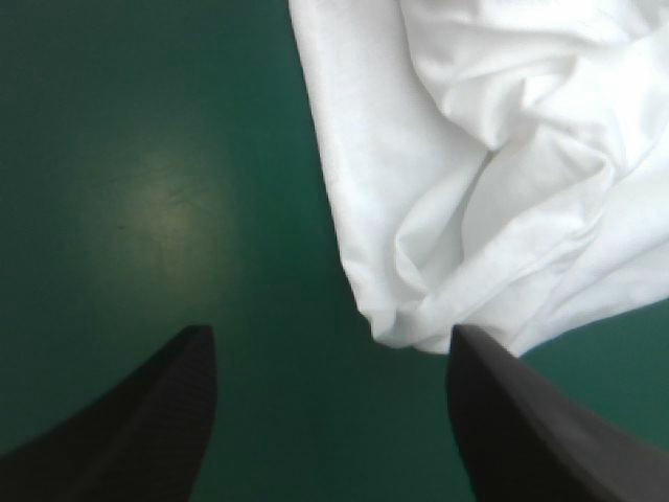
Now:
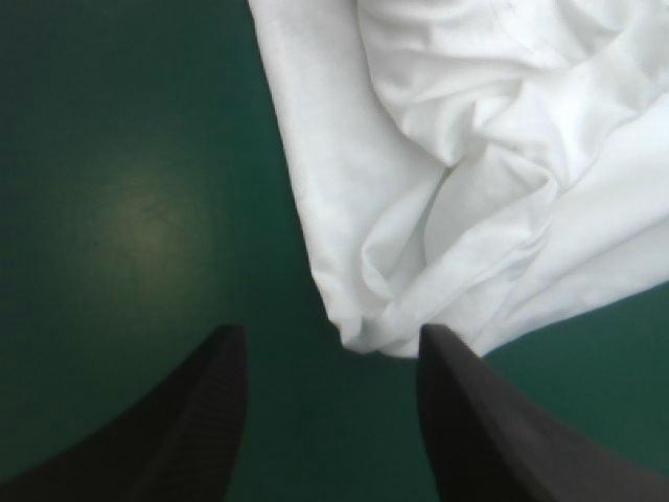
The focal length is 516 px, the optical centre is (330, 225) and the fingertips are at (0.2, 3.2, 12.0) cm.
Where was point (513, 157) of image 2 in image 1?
[566, 139]
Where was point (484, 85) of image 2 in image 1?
[535, 61]
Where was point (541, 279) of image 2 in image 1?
[590, 273]
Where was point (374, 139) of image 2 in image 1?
[411, 121]
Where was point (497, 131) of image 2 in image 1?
[548, 111]
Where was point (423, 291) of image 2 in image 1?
[463, 284]
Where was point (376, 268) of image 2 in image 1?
[410, 258]
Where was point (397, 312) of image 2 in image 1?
[435, 305]
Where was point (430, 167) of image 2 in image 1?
[471, 151]
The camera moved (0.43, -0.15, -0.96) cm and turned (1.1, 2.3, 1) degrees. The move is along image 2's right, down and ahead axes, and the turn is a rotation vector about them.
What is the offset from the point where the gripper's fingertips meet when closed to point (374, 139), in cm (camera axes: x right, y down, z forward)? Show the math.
In image 1: (411, 121)
Lens distortion: small
Without the rotation = (411, 121) rotated by (-1.1, -2.3, -1) degrees = (388, 131)
Disparity in x = 388 - 374 = 14 px
Pixels from centre = 388 - 330 = 58 px
Depth = (focal length * move right - pixels from centre * move ahead) / disparity = (516 * 0.43 - 58 * (-0.96)) / 14 = (221.88 - (-55.68)) / 14 = 277.56 / 14 = 19.8 cm
Right of the camera = (x - centre x) * depth / focal length = (374 - 330) * 19.8 / 516 = 1.7 cm
Down from the camera = (y - centre y) * depth / focal length = (139 - 225) * 19.8 / 516 = -3.3 cm
Offset = (right, down, depth) - fingertips = (1.7, -3.3, 19.8) - (0.2, 3.2, 12.0) = (1.5, -6.5, 7.8) cm
Is that point where the fingertips would close? no
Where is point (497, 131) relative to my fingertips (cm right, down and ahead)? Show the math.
In image 1: (548, 111)
Lens distortion: small
Without the rotation = (548, 111) rotated by (-1.1, -2.3, -1) degrees = (521, 120)
Disparity in x = 521 - 497 = 24 px
Pixels from centre = 521 - 330 = 191 px
Depth = (focal length * move right - pixels from centre * move ahead) / disparity = (516 * 0.43 - 191 * (-0.96)) / 24 = (221.88 - (-183.36)) / 24 = 405.24 / 24 = 16.9 cm
Right of the camera = (x - centre x) * depth / focal length = (497 - 330) * 16.9 / 516 = 5.5 cm
Down from the camera = (y - centre y) * depth / focal length = (131 - 225) * 16.9 / 516 = -3.1 cm
Offset = (right, down, depth) - fingertips = (5.5, -3.1, 16.9) - (0.2, 3.2, 12.0) = (5.3, -6.3, 4.9) cm
Is that point where the fingertips would close? no
